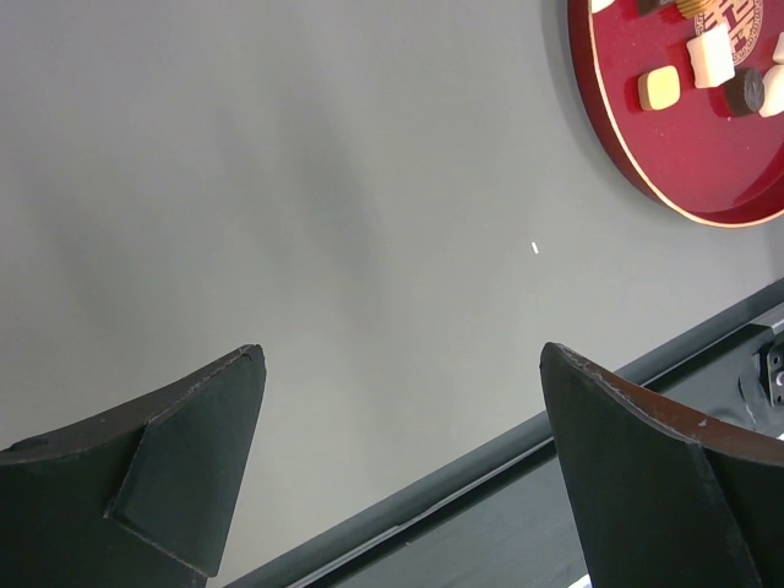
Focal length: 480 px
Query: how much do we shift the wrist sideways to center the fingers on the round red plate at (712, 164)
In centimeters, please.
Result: Right 23.8 centimeters
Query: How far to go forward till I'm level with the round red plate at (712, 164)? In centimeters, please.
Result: 23.1 centimeters
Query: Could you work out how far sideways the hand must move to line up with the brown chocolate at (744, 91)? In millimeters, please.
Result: Right 247 millimeters
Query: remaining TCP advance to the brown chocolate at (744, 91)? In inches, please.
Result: 10.0 inches
